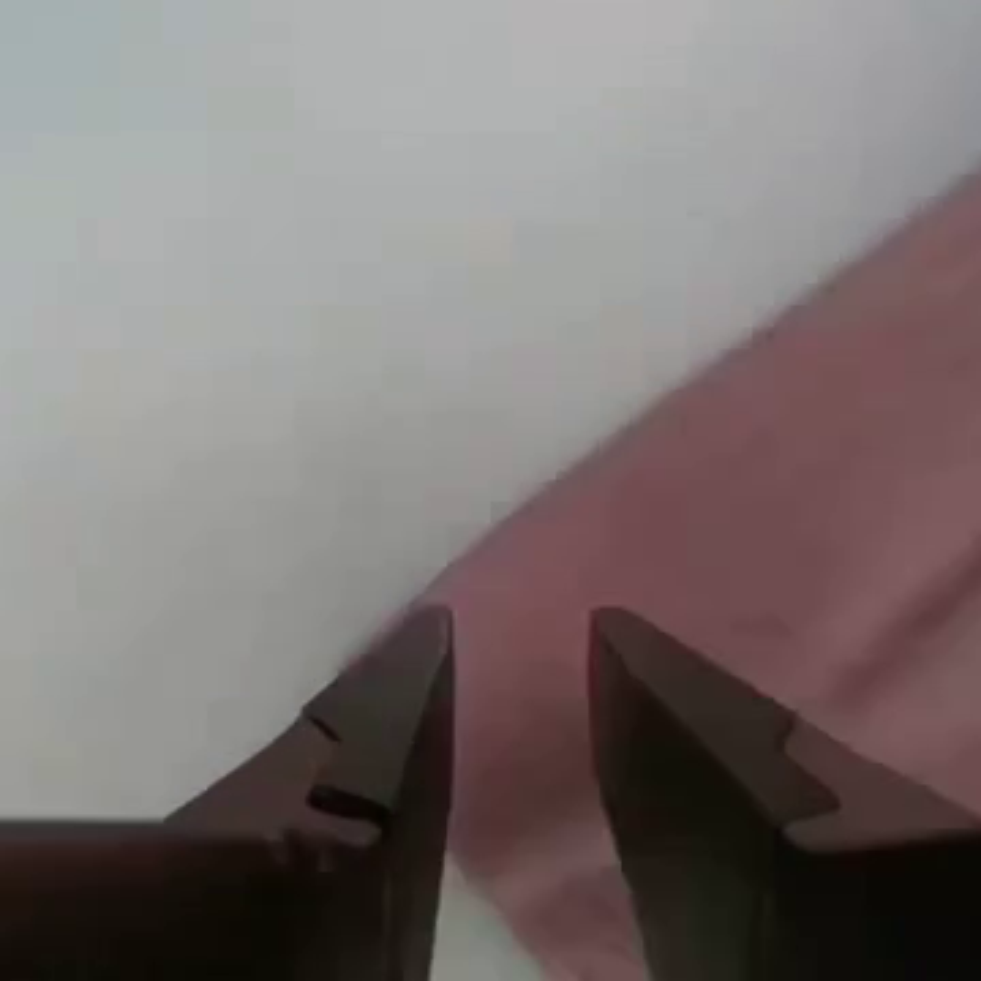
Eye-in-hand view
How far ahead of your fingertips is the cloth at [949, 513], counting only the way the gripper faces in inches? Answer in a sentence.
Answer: The forward offset of the cloth from the gripper's fingertips along the gripper's axis is 2.5 in.
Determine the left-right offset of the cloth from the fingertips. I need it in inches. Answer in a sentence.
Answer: The sideways correction needed to align the end effector with the cloth is 3.6 in right.
